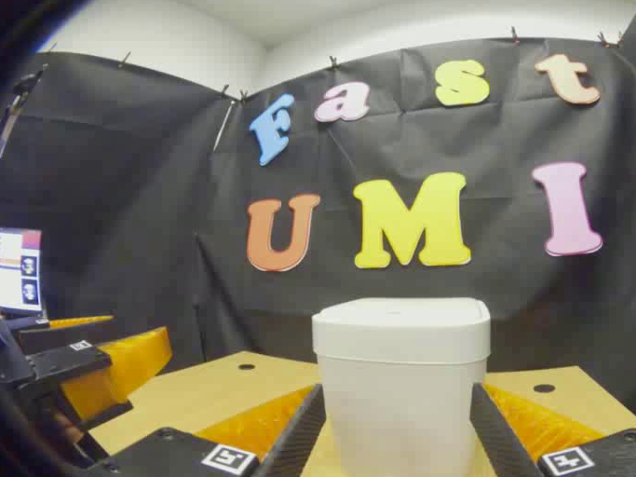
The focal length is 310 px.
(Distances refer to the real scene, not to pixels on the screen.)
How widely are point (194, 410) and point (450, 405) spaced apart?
1.903 feet

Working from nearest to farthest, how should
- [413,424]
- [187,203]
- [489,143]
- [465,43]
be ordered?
[413,424], [489,143], [465,43], [187,203]

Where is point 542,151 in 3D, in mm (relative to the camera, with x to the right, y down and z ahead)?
(618, -310, 644)

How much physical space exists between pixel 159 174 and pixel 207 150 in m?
0.29

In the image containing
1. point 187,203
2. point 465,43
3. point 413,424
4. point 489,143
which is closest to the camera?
point 413,424

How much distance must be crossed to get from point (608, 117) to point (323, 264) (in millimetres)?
1082

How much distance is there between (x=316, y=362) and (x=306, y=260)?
0.39 m

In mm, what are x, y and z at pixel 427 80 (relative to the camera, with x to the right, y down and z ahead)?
(354, -680, 910)

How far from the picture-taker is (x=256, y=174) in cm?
123.1

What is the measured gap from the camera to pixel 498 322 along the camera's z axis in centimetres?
64.9

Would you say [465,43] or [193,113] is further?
[193,113]

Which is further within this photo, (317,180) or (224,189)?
(224,189)

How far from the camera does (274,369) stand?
0.85m

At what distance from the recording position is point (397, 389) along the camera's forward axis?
262 millimetres

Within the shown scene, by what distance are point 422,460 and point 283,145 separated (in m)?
1.21

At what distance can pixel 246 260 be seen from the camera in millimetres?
1139

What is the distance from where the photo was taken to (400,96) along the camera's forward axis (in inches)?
37.42

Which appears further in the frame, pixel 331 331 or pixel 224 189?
pixel 224 189

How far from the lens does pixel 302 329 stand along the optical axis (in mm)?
961

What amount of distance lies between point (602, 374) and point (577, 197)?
1.905ft

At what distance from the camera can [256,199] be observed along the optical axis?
1194 millimetres

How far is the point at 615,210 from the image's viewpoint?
0.49 meters

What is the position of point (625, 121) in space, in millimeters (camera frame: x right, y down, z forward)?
(865, -456, 455)
